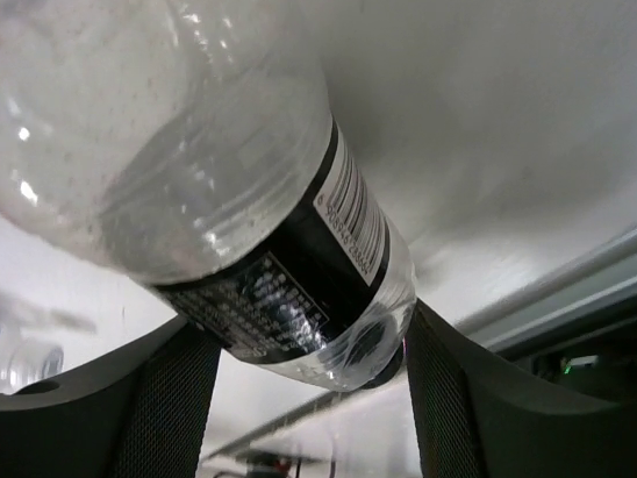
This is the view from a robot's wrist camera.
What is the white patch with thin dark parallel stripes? It is a barcode.
What's the camera depth reading for the black label located at <266, 305>? Round it. Answer in a sentence. Looking through the camera, the black label located at <266, 305> is about 9 cm away.
If I'm looking through this camera, how far away is the surface at <596, 184>? Round it. Answer in a sentence. The range from the camera to the surface at <596, 184> is 13 cm.
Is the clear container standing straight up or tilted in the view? It is tilted at an angle in the view.
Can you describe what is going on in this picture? A black gripper reaches in from the bottom of the view, with a clear plastic container between its two fingers. The container is tilted and has a dark band with printed text and a barcode. Behind it is a pale, blurry surface, with some dark items out of focus at the lower right.
The surface at <536, 259> is how far from the camera? Round it. Tell me briefly. The surface at <536, 259> sits 17 cm from the camera.
